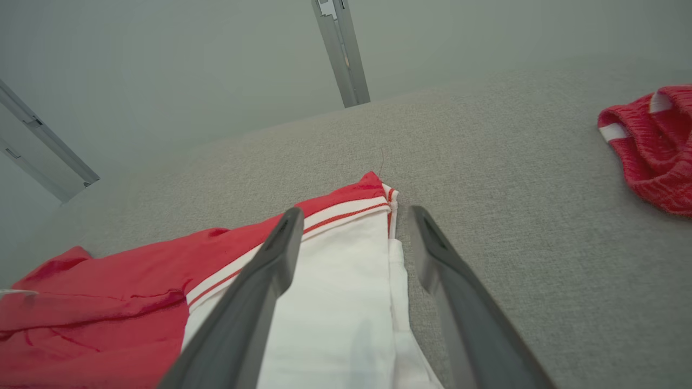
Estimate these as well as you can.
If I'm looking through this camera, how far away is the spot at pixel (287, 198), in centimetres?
27.6 cm from the camera.
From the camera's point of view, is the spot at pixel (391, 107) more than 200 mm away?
yes
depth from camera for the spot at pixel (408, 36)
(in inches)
Looks like 24.5 in.
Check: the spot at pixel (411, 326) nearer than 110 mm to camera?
no
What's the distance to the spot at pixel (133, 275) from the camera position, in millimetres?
Estimated at 238 mm.
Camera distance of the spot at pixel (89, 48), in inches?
Around 26.9 in.
